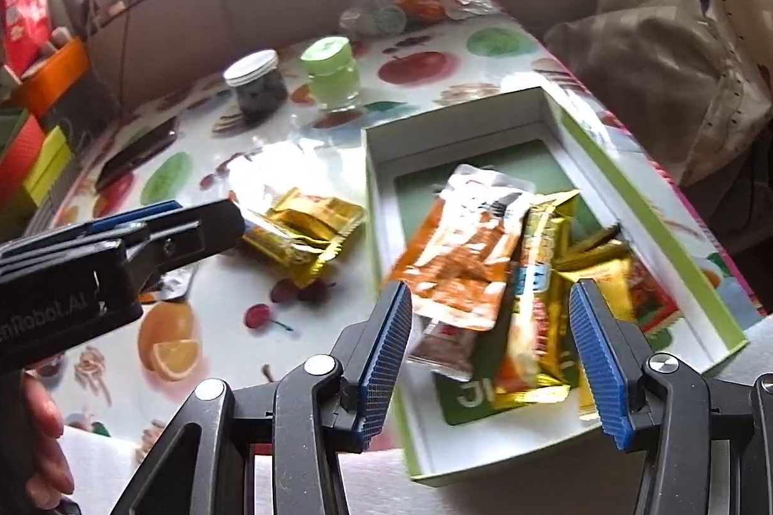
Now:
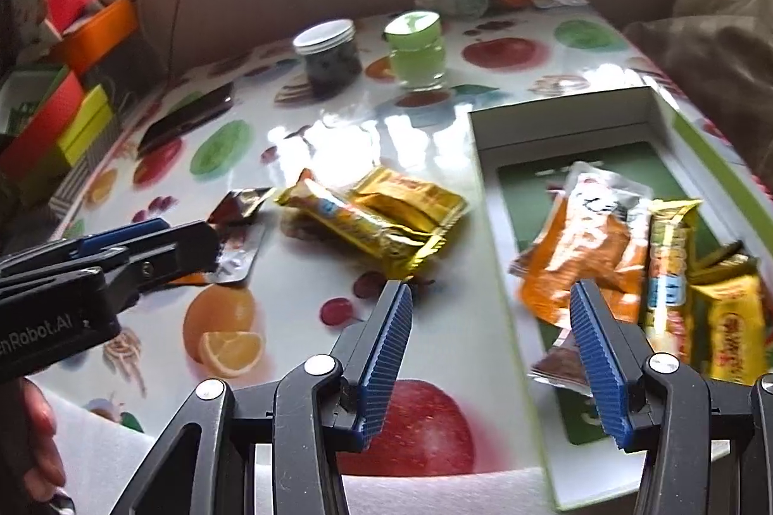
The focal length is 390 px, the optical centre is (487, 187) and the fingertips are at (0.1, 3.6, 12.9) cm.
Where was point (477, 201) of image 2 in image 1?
[370, 209]
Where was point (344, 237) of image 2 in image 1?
[262, 250]
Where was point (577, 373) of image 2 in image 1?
[446, 358]
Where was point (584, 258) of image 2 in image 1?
[450, 253]
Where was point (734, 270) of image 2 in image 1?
[603, 255]
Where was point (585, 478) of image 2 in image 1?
[461, 456]
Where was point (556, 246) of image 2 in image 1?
[426, 243]
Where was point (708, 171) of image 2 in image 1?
[593, 162]
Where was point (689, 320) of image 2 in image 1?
[554, 306]
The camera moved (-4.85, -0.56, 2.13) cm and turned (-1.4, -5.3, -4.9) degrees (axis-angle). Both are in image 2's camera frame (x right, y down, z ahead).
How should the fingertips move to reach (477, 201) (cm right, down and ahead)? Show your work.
In image 1: (370, 209)
Lens distortion: small
Corrected for the turn = (370, 209) rotated by (1.4, 5.3, 4.9) degrees = (407, 191)
Disparity in x = 407 - 477 = -70 px
Pixels from centre = 407 - 487 = -80 px
Depth = (focal length * move right - pixels from centre * move ahead) / disparity = (390 * (-4.85) - (-80) * 2.13) / (-70) = (-1891.5 - (-170.4)) / (-70) = -1721.1 / (-70) = 24.6 cm
Right of the camera = (x - centre x) * depth / focal length = (477 - 487) * 24.6 / 390 = -0.6 cm
Down from the camera = (y - centre y) * depth / focal length = (201 - 187) * 24.6 / 390 = 0.9 cm
Offset = (right, down, depth) - fingertips = (-0.6, 0.9, 24.6) - (0.1, 3.6, 12.9) = (-0.7, -2.7, 11.7) cm
Is that point where the fingertips would close? no
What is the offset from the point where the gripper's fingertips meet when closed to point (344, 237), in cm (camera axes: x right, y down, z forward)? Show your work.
In image 1: (262, 250)
Lens distortion: too large to triangulate
Depth ≈ 22.5 cm
Right of the camera ≈ -8.7 cm
Down from the camera ≈ 3.0 cm
Offset = (right, down, depth) - fingertips = (-8.7, 3.0, 22.5) - (0.1, 3.6, 12.9) = (-8.8, -0.6, 9.6) cm
Is that point where the fingertips would close? no
